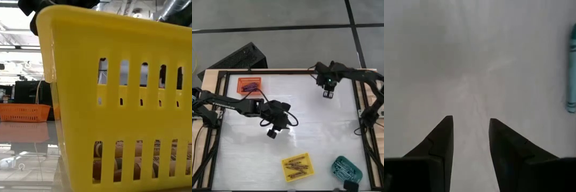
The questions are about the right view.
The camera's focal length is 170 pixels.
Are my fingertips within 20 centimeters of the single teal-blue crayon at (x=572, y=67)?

yes

